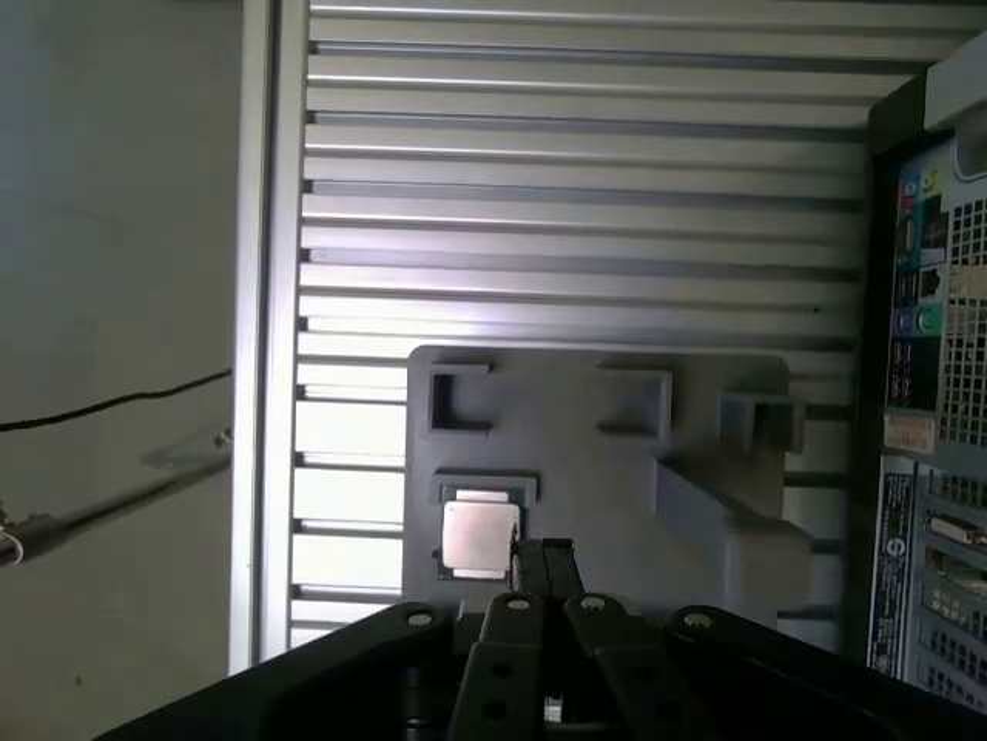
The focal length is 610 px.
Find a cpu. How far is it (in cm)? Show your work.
Location: (477, 537)
Opposite edges: (478, 579), (481, 504)
Size in the image = sqrt((481 - 478)^2 + (579 - 504)^2) = 75 px
True size ≈ 4.4 cm
Depth = focal length * true size / size in the image = 610 * 4.4 / 75 = 35.8 cm
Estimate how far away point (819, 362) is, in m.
0.350
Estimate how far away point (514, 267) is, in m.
0.353
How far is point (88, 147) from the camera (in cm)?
121.1
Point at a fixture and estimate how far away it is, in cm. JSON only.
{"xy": [616, 493], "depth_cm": 34.8}
